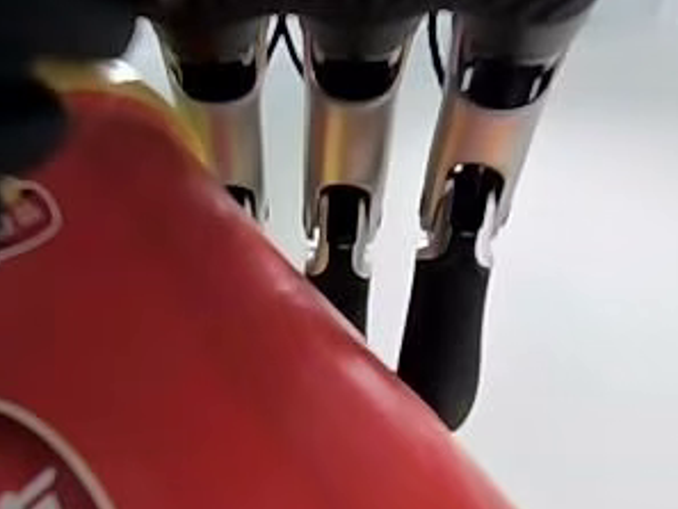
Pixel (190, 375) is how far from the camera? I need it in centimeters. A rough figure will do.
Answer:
8 centimeters
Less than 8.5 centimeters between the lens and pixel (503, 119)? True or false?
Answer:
false
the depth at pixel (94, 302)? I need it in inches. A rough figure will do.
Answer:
3 inches
